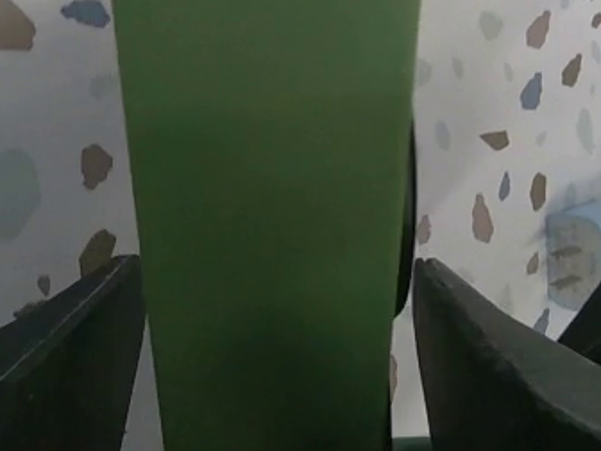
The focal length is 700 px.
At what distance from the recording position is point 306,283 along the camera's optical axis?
0.307 feet

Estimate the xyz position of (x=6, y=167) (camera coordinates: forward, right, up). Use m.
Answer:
(0.162, -0.068, 0.014)

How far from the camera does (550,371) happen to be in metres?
0.09

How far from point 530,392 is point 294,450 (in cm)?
4.1

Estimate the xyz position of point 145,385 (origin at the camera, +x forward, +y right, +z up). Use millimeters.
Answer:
(193, -41, -43)

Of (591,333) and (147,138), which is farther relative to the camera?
(591,333)

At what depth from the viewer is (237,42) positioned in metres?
0.08

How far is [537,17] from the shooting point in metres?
0.28

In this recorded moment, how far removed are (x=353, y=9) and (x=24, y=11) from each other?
11.1 cm

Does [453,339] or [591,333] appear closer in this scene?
[453,339]

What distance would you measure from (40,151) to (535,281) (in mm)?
216

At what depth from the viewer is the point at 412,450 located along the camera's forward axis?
5.52 inches

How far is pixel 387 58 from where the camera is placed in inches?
3.13

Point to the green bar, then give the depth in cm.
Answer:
[270,170], 8.6 cm

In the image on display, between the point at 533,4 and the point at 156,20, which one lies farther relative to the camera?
the point at 533,4

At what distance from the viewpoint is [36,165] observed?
0.17m

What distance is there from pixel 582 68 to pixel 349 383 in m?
0.25

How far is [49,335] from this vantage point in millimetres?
100
